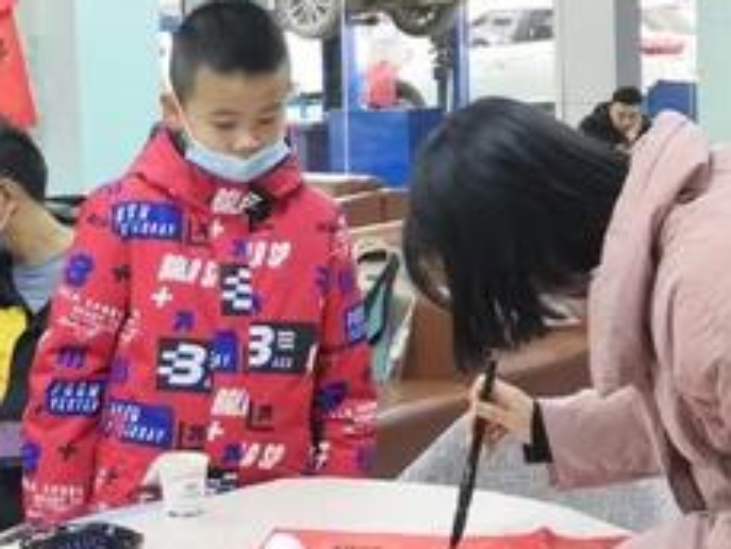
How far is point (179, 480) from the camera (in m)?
2.059
